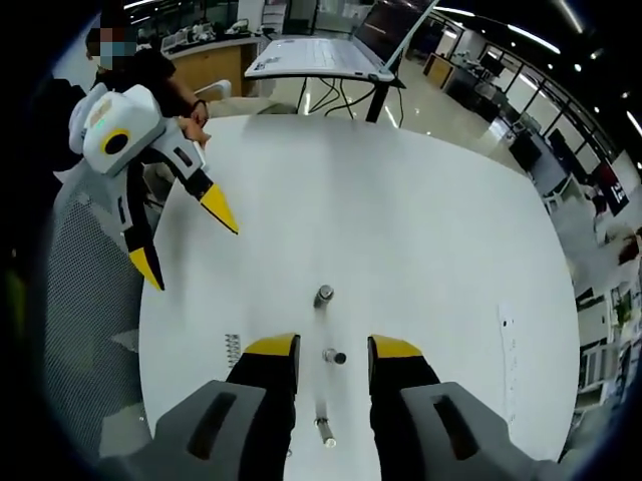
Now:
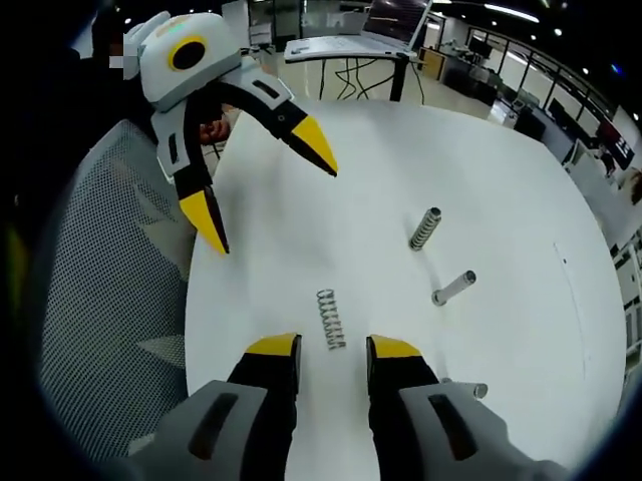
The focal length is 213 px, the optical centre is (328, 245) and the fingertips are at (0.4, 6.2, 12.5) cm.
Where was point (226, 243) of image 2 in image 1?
[162, 283]
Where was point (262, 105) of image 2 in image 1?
[180, 173]
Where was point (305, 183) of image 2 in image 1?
[244, 213]
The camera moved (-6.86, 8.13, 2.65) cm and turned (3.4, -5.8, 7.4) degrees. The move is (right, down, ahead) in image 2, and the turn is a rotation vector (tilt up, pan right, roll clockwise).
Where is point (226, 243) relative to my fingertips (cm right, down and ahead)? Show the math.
In image 1: (162, 283)
Lens distortion: too large to triangulate
Estimated depth ≈ 14.0 cm
Right of the camera ≈ -7.3 cm
Down from the camera ≈ -0.1 cm
Offset = (right, down, depth) - fingertips = (-7.3, -0.1, 14.0) - (0.4, 6.2, 12.5) = (-7.7, -6.3, 1.5) cm
Between the fingers? no
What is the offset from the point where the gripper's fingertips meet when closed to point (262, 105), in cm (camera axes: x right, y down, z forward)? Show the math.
In image 1: (180, 173)
Lens distortion: too large to triangulate
Estimated depth ≈ 13.1 cm
Right of the camera ≈ -5.0 cm
Down from the camera ≈ -10.6 cm
Offset = (right, down, depth) - fingertips = (-5.0, -10.6, 13.1) - (0.4, 6.2, 12.5) = (-5.4, -16.8, 0.6) cm
Between the fingers? no
